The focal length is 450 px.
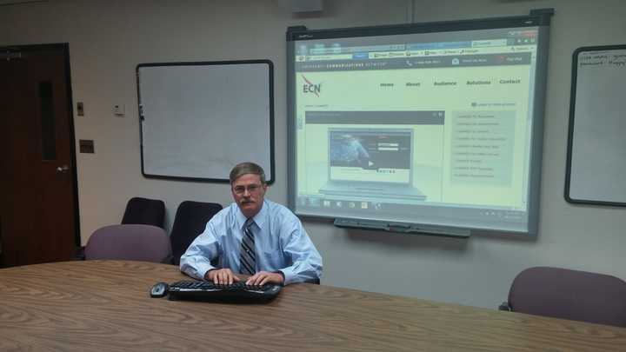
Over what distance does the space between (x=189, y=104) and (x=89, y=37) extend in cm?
108

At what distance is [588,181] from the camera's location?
8.20 feet

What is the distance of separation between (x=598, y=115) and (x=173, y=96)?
9.15 ft

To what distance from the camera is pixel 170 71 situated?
336 centimetres

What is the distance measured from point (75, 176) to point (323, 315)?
311 centimetres

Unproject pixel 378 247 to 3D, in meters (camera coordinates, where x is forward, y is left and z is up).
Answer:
(2.99, -0.44, -0.48)

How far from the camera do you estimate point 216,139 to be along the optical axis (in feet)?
10.9

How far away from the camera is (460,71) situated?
8.64 feet

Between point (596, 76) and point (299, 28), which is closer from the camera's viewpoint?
point (596, 76)

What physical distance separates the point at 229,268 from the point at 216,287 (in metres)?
0.51

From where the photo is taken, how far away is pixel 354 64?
285 cm

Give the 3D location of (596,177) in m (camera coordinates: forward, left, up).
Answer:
(2.48, -1.57, -0.01)

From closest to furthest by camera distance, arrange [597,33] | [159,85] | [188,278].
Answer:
[188,278] → [597,33] → [159,85]

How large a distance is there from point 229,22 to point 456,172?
1863mm

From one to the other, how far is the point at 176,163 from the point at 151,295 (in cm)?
190

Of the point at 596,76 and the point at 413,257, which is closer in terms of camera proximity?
the point at 596,76

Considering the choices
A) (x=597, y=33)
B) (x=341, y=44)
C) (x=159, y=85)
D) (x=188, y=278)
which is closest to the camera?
(x=188, y=278)

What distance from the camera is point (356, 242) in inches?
119

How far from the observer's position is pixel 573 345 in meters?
1.32

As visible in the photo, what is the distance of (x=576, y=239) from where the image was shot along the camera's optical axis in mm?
2566

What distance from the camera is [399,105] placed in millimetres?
2781

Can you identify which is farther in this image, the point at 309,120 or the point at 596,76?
the point at 309,120

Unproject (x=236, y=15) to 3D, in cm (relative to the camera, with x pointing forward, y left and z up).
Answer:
(314, 54, 113)
